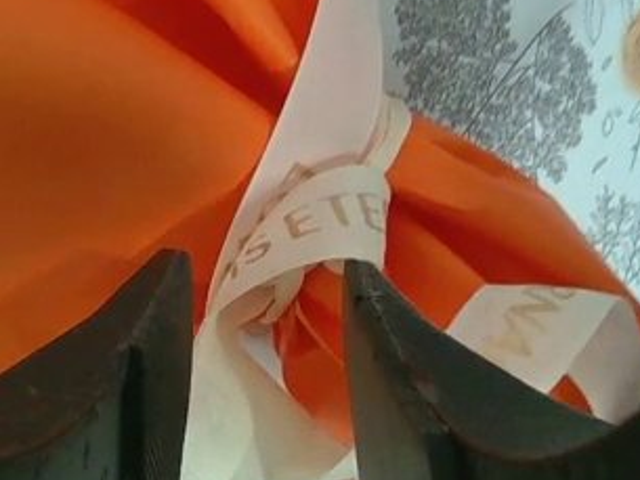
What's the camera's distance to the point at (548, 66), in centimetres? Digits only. 29.2
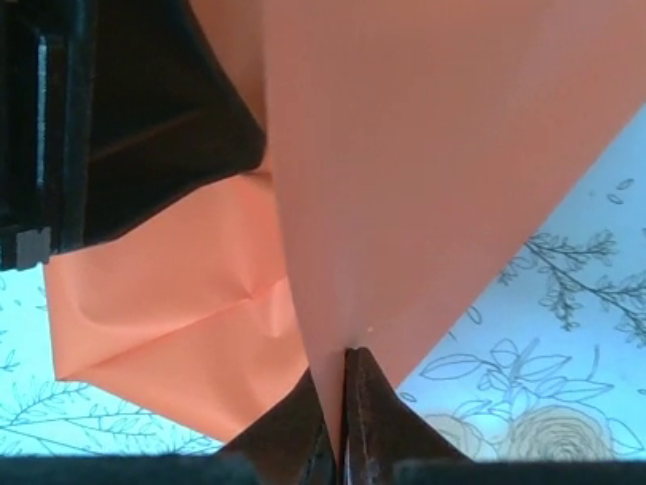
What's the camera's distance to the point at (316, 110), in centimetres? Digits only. 18.1
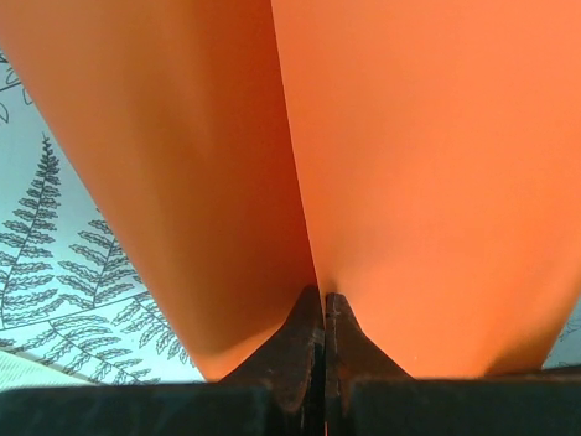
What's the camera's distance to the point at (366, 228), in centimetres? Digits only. 15.1
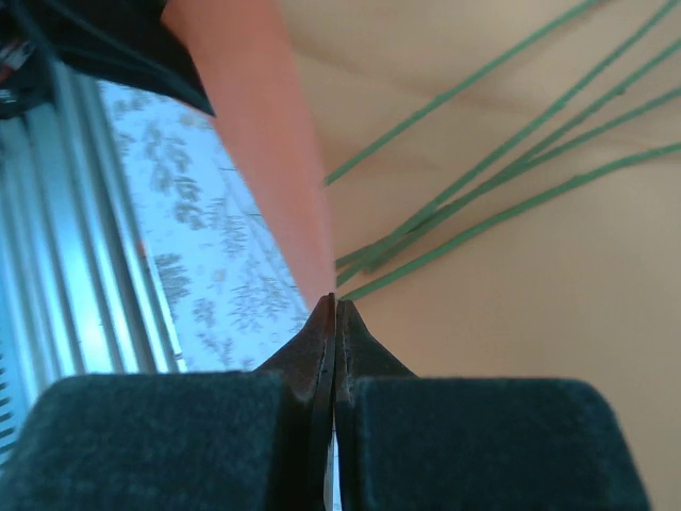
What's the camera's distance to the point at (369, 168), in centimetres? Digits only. 30.2
